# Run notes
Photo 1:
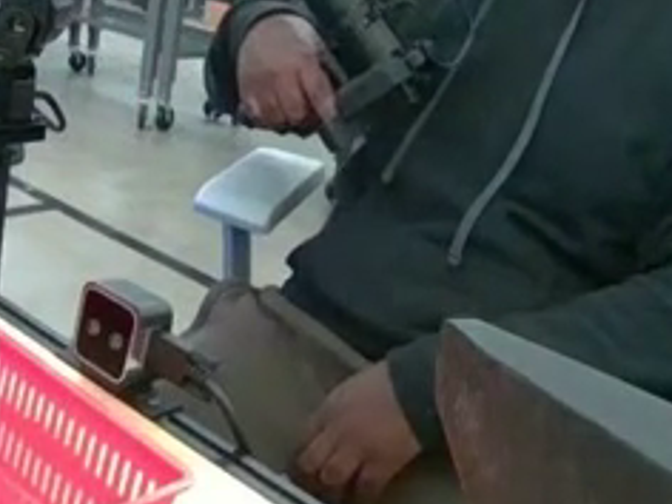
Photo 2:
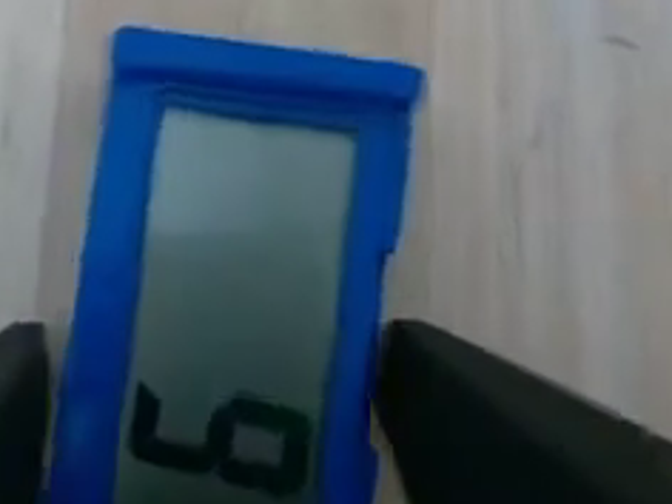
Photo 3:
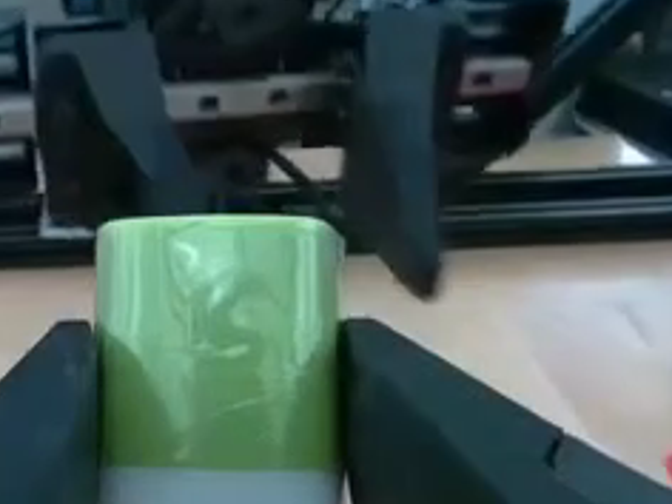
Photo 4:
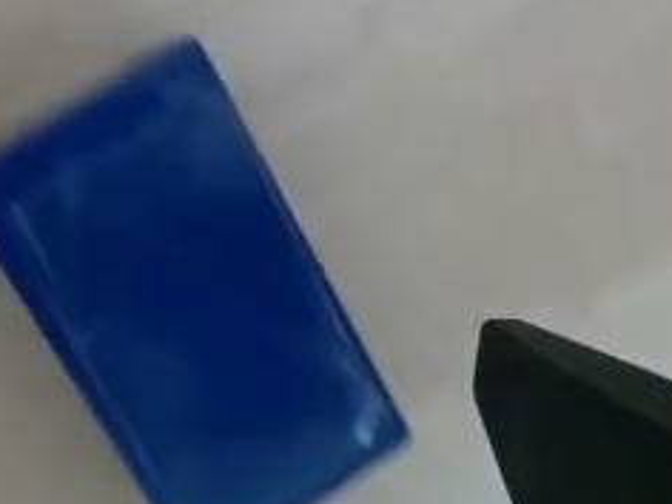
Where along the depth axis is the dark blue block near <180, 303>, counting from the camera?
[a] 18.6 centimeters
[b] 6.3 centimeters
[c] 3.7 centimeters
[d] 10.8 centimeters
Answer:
d
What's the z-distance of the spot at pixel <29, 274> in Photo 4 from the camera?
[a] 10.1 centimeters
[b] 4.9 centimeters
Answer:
a
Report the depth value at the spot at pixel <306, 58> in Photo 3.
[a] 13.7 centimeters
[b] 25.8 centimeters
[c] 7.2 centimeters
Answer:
b
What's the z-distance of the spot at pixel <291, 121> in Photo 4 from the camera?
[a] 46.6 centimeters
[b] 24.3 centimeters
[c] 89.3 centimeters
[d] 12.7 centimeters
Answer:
d
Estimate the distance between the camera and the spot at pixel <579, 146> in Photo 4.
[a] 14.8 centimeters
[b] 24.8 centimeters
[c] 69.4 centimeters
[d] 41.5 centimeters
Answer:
a
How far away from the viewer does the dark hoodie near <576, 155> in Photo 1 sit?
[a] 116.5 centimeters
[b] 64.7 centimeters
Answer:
b
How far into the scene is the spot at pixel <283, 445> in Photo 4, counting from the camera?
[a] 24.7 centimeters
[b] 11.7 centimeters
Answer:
b
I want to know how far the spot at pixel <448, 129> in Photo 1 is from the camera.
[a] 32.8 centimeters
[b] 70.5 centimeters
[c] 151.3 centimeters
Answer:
b
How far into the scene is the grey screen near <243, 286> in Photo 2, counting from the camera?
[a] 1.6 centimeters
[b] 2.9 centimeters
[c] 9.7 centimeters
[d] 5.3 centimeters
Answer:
c
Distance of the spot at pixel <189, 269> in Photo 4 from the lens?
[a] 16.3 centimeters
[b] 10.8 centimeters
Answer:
b
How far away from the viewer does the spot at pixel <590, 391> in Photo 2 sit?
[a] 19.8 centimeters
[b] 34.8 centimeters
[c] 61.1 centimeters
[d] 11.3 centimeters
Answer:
d
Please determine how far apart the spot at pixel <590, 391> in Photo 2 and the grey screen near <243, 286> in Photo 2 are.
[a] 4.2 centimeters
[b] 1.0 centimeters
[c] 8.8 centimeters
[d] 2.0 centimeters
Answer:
a
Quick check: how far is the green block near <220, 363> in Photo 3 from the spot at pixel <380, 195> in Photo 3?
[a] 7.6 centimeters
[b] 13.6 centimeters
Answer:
b
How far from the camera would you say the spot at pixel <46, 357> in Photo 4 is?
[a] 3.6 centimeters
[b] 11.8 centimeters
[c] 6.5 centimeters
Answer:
b
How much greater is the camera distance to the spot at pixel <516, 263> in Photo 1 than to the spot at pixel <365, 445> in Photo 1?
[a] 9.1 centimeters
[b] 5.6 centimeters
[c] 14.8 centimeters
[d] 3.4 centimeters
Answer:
a
